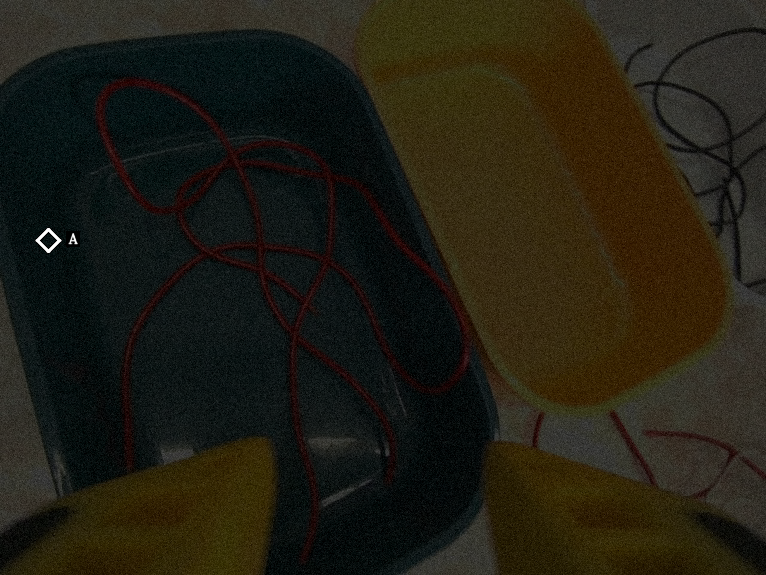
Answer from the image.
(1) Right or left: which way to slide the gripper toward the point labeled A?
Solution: Left.
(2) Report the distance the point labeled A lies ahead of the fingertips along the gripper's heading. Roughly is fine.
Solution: 12 cm.
